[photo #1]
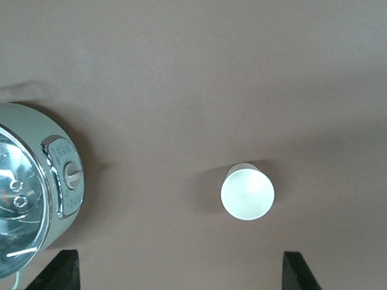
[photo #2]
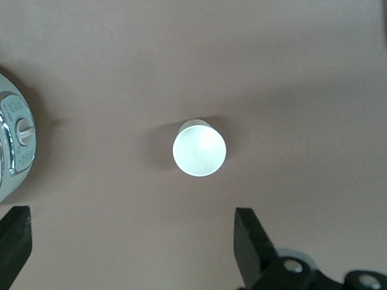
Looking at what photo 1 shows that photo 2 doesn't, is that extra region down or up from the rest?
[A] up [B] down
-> [A] up
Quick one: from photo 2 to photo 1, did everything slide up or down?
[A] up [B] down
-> [B] down
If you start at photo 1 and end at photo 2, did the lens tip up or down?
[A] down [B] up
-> [A] down
